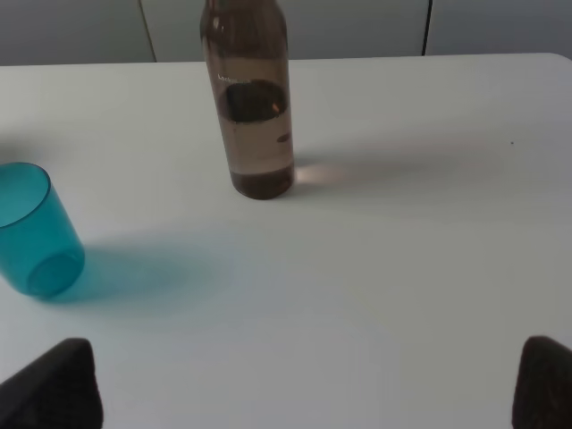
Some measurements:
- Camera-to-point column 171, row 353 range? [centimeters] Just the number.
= 35.7
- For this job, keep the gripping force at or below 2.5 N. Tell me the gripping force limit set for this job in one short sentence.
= The gripping force limit is 2.5 N.
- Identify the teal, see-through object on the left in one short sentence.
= It is a cup.
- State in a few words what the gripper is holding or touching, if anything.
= Nothing
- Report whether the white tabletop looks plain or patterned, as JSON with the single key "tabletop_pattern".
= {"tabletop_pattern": "plain"}
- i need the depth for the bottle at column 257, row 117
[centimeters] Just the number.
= 39.1
